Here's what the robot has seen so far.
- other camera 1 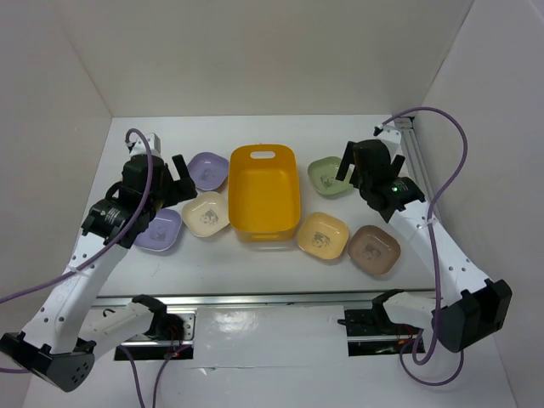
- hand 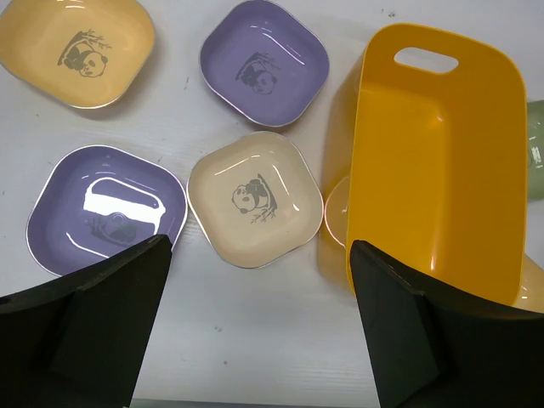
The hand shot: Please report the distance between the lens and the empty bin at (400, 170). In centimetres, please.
46.2 cm

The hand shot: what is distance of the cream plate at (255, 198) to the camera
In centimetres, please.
41.4 cm

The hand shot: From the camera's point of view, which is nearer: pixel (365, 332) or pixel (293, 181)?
Pixel (365, 332)

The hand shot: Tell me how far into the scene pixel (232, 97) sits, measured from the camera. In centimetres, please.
42.0 cm

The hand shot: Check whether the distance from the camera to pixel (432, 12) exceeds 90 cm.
No

